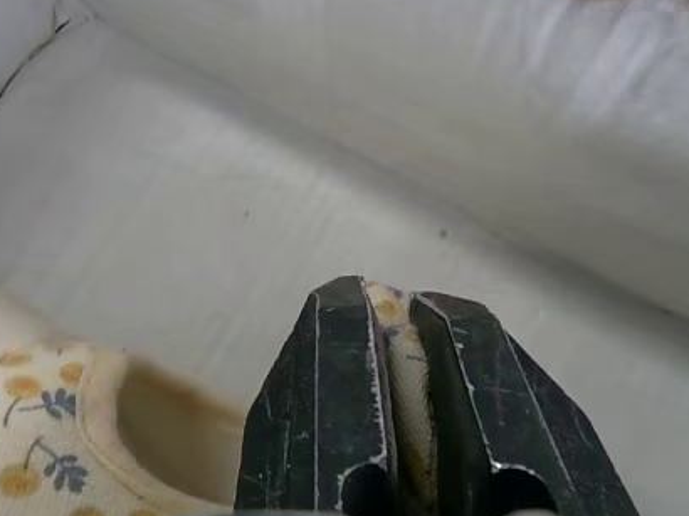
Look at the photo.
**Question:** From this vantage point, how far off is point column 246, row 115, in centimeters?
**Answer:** Approx. 21.4 cm

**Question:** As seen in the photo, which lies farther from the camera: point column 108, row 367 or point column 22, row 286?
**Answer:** Point column 22, row 286

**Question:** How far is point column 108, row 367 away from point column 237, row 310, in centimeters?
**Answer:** Approx. 6.8 cm

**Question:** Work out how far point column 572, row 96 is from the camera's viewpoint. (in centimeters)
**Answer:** Approx. 13.0 cm

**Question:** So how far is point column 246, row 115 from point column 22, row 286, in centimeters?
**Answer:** Approx. 8.5 cm

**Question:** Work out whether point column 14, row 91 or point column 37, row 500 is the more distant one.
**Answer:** Point column 14, row 91

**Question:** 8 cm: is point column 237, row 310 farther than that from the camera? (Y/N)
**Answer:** Y

